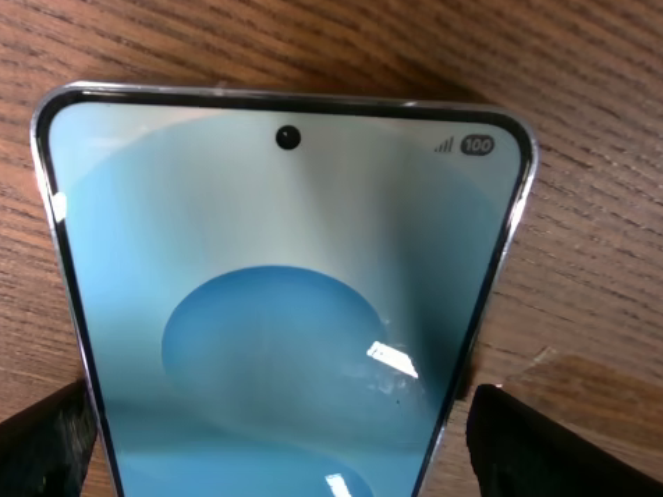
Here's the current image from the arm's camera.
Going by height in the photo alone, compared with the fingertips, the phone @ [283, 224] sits higher.
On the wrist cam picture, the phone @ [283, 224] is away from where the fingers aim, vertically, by 44 mm up.
